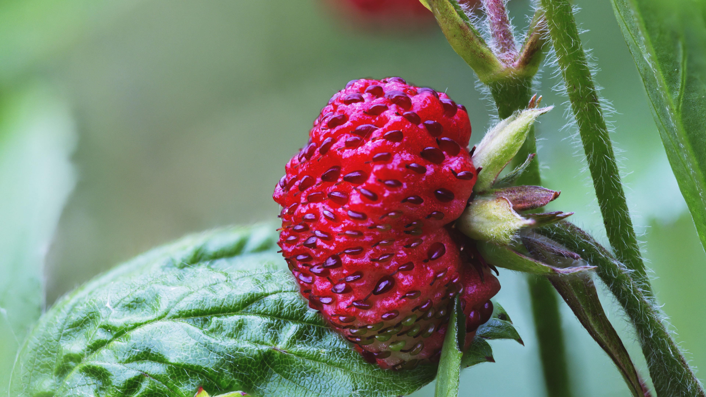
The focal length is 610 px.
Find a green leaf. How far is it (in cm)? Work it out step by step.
Location: (198, 331)
Edge pixels: (35, 328), (434, 366)
Size in the image = sqrt((434 - 35)^2 + (366 - 328)^2) = 401 px
Physical size ≈ 2.6 cm
Depth = focal length * physical size / size in the image = 610 * 2.6 / 401 = 4.0 cm
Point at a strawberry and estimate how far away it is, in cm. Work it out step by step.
Location: (385, 219)
Edge pixels: (370, 81), (400, 367)
Size in the image = sqrt((400 - 370)^2 + (367 - 81)^2) = 288 px
Physical size ≈ 1.6 cm
Depth = focal length * physical size / size in the image = 610 * 1.6 / 288 = 3.4 cm
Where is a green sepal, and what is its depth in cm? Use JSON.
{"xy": [523, 262], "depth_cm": 3.3}
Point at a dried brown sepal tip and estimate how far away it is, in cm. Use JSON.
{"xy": [527, 196], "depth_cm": 3.3}
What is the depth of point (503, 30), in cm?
4.0
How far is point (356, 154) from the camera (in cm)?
3.3
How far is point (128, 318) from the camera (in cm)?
4.1
